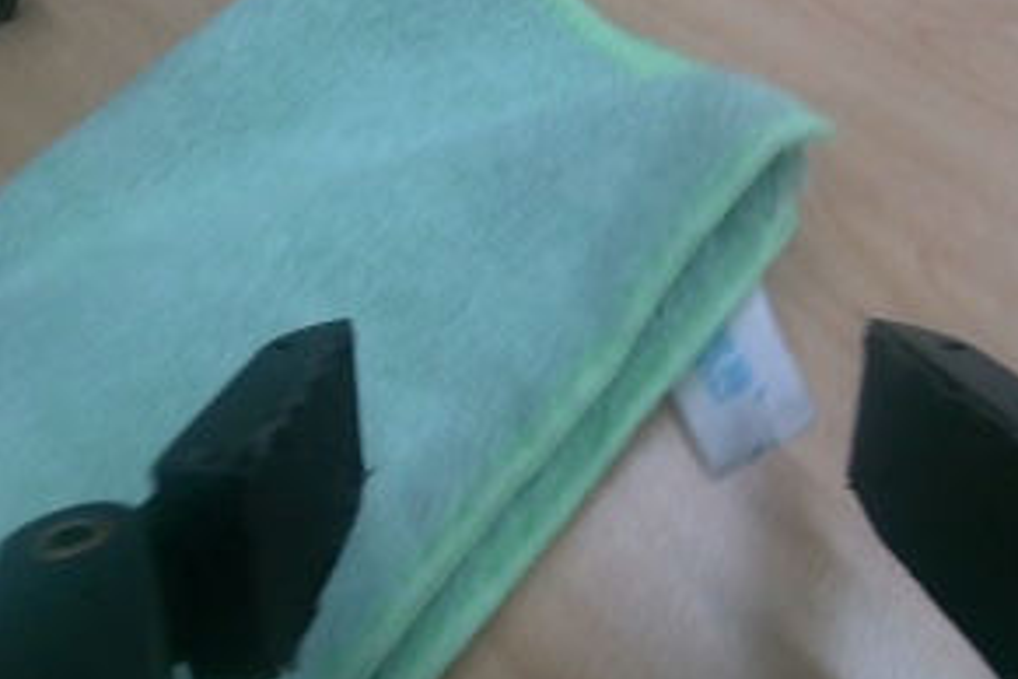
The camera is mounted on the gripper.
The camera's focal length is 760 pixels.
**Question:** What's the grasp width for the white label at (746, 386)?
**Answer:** About 2.3 centimetres

